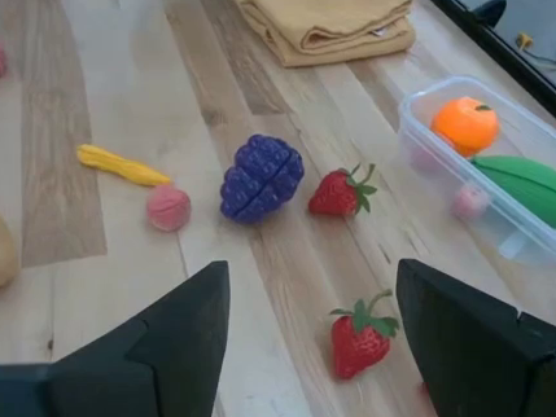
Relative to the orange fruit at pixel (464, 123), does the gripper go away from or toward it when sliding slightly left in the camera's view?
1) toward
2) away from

2

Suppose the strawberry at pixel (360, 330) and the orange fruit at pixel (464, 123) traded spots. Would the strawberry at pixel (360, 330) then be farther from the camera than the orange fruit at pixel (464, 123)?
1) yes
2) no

1

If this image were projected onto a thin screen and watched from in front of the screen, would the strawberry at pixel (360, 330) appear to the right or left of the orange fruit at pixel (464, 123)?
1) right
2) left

2

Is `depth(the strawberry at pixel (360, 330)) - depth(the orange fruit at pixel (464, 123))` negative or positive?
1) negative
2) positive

1

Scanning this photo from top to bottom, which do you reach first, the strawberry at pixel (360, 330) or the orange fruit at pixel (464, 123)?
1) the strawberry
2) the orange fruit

2

